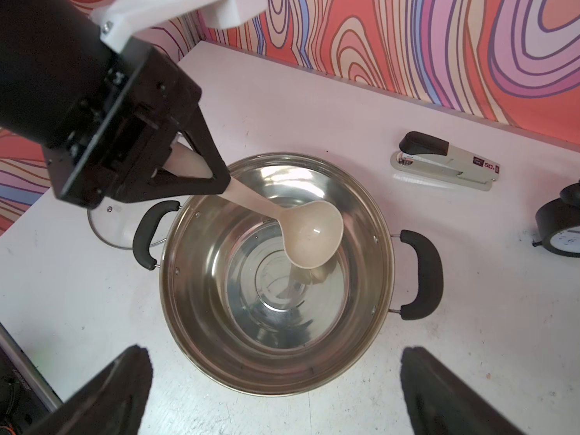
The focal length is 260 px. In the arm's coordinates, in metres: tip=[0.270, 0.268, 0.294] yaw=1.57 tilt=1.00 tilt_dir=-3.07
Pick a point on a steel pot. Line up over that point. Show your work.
Steel pot: at (274, 388)
Where the gripper would land: (301, 372)
Error right in the image ≈ -0.026 m
Error up in the image ≈ -0.013 m
Image right, in the arm's axes = (cos(yaw), sin(yaw)) = (cos(1.57), sin(1.57)) = (0.001, 1.000)
Image up, in the arm's axes = (-sin(yaw), cos(yaw)) = (-1.000, 0.001)
Move = error right × image right + error up × image up = -0.026 × (0.001, 1.000) + (-0.013) × (-1.000, 0.001) = (0.013, -0.026) m
Target = tip + move = (0.270, 0.268) + (0.013, -0.026) = (0.283, 0.242) m
Length of the move = √(0.013² + (-0.026)²) = 0.029 m
Lined up before moving (within 0.02 m)? 0.029 ≥ 0.02, so no
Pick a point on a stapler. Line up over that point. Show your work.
Stapler: at (444, 162)
Where the gripper would land: (301, 372)
Error right in the image ≈ 0.232 m
Error up in the image ≈ 0.269 m
Image right, in the arm's axes = (cos(yaw), sin(yaw)) = (cos(1.57), sin(1.57)) = (0.001, 1.000)
Image up, in the arm's axes = (-sin(yaw), cos(yaw)) = (-1.000, 0.001)
Move = error right × image right + error up × image up = 0.232 × (0.001, 1.000) + 0.269 × (-1.000, 0.001) = (-0.269, 0.232) m
Target = tip + move = (0.270, 0.268) + (-0.269, 0.232) = (0.001, 0.500) m
Length of the move = √((-0.269)² + 0.232²) = 0.355 m
Lined up before moving (within 0.02 m)? 0.355 ≥ 0.02, so no
